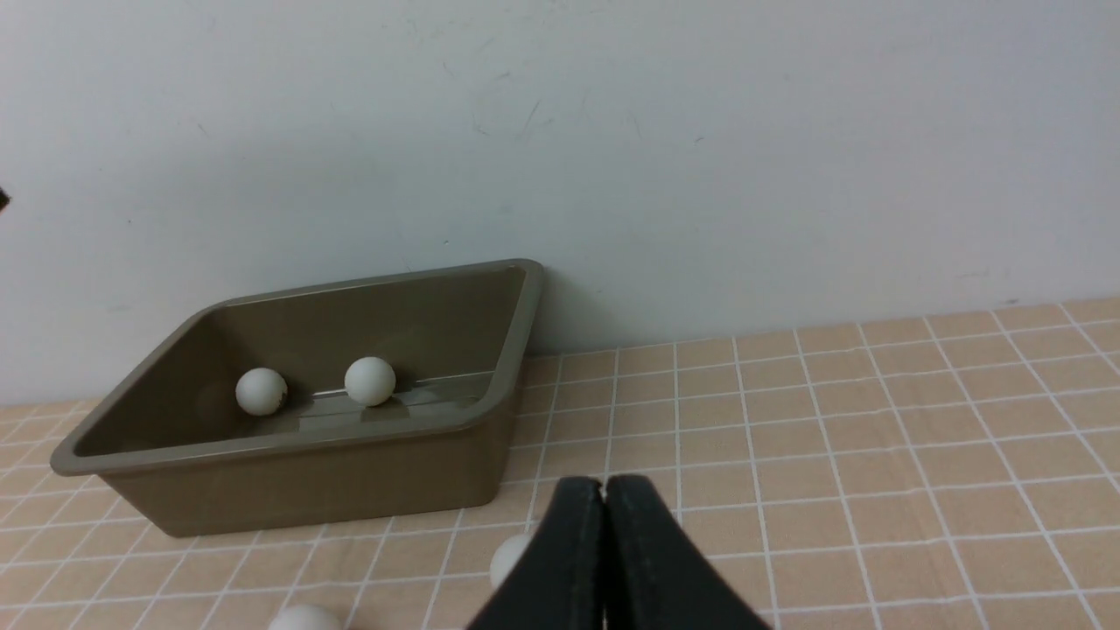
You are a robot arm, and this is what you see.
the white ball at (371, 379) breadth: 4.1 cm
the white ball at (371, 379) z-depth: 64.4 cm
